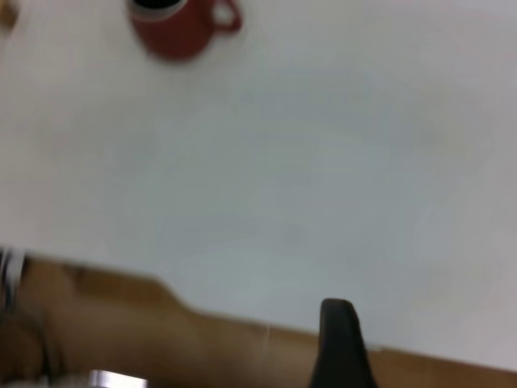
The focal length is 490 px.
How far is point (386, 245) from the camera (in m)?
0.509
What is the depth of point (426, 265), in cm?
50.1
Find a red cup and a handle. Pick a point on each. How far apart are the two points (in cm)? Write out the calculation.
Red cup: pixel (176, 31), depth ≈ 51.1 cm
Handle: pixel (230, 28), depth ≈ 56.9 cm
Offset in the image plane ≈ 5.8 cm
Depth offset = 56.9 - 51.1 = 5.8 cm
Total distance = √(offset in the image plane² + depth offset²) = √(5.8² + 5.8²) = 8.2 cm
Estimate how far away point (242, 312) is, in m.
0.501
